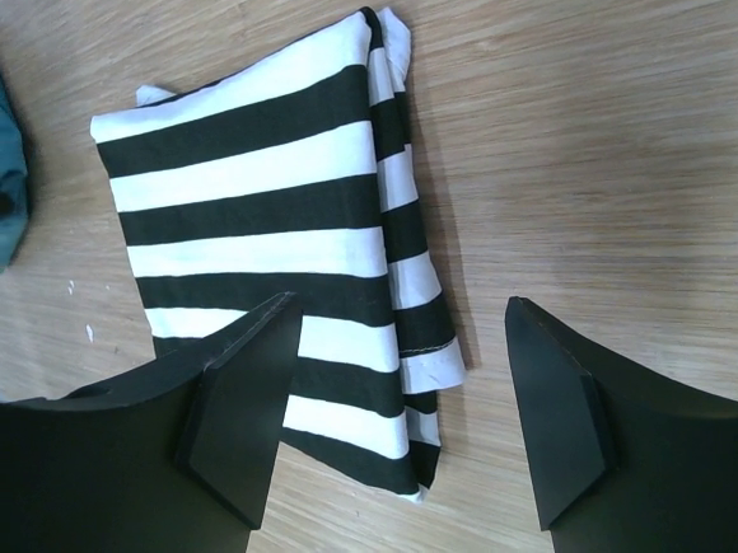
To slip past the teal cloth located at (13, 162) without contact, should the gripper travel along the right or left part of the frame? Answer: Right.
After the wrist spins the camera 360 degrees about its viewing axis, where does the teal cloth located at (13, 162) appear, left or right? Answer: Left.
